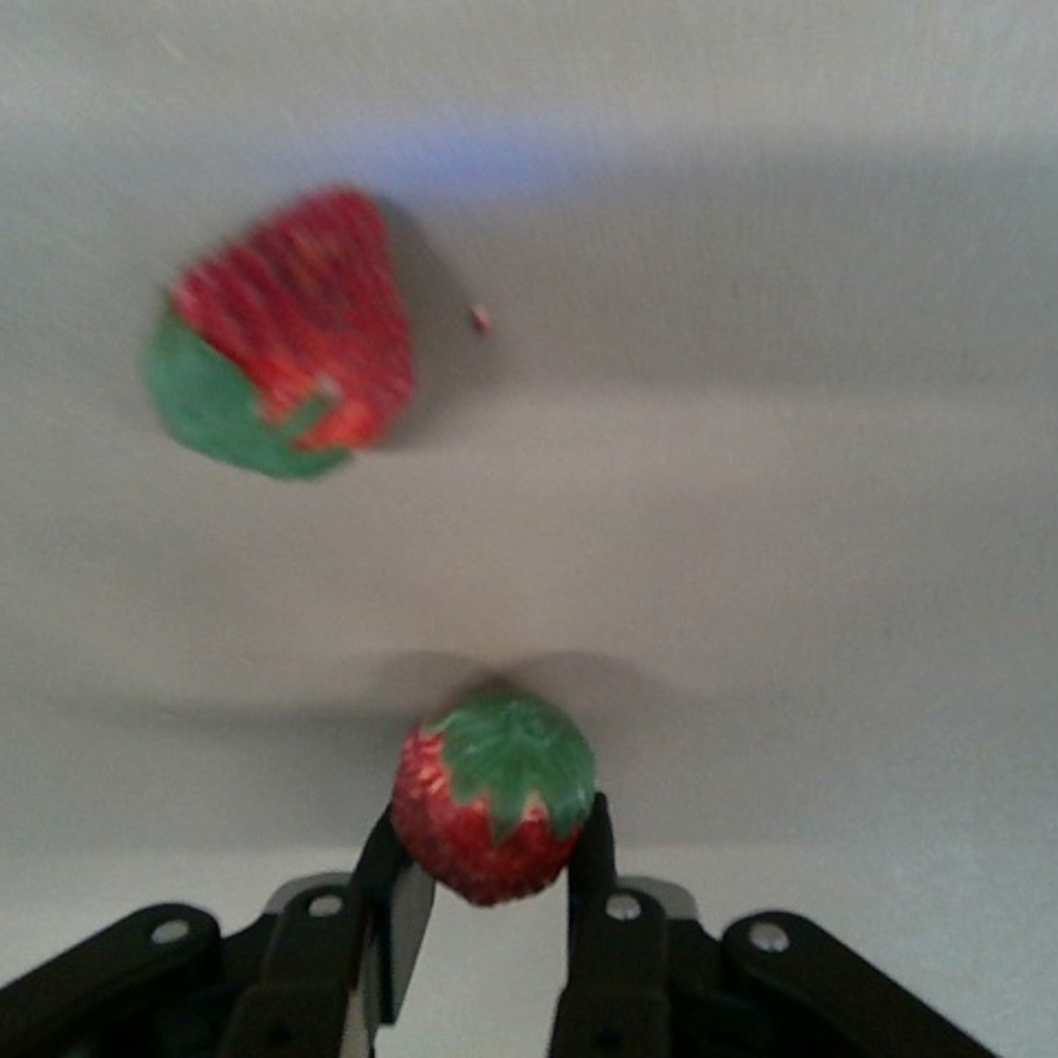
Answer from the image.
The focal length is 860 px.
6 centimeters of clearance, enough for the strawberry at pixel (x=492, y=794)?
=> Yes
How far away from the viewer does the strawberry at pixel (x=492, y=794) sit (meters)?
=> Looks like 0.132 meters.
